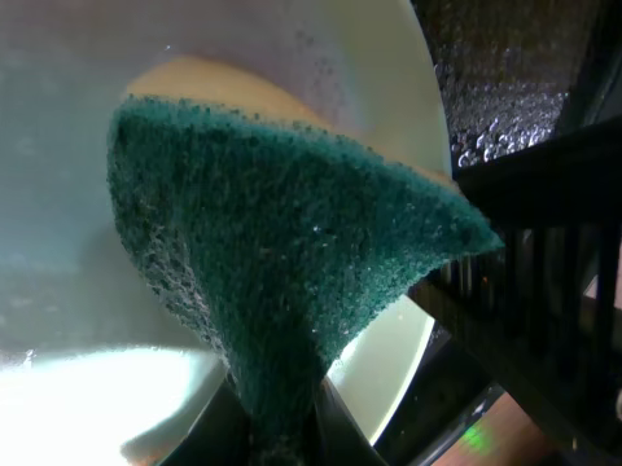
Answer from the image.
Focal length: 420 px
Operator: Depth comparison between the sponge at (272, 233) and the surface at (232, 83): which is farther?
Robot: surface at (232, 83)
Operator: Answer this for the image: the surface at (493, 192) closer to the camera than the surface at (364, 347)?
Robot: yep
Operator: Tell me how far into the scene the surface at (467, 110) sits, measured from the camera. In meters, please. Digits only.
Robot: 0.117
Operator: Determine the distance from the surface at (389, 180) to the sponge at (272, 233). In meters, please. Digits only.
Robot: 0.019
